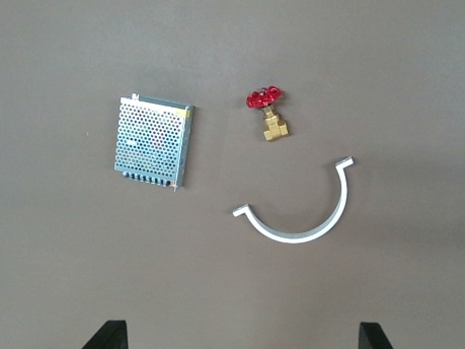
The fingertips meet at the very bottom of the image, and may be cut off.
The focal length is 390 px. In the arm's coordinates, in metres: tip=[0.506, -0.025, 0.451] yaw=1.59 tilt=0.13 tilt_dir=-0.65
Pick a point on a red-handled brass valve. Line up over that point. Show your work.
Red-handled brass valve: pixel (260, 99)
Where the gripper would land: (285, 178)
Error right in the picture ≈ -0.032 m
Error up in the picture ≈ 0.117 m
Picture right, in the arm's axes = (cos(yaw), sin(yaw)) = (cos(1.59), sin(1.59)) = (-0.019, 1.000)
Picture up, in the arm's axes = (-sin(yaw), cos(yaw)) = (-1.000, -0.019)
Move = error right × picture right + error up × picture up = -0.032 × (-0.019, 1.000) + 0.117 × (-1.000, -0.019) = (-0.116, -0.034) m
Goal = tip + move = (0.506, -0.025) + (-0.116, -0.034) = (0.390, -0.059) m
Length of the move = √((-0.116)² + (-0.034)²) = 0.121 m
Lined up already (within 0.02 m)? 0.121 ≥ 0.02, so no
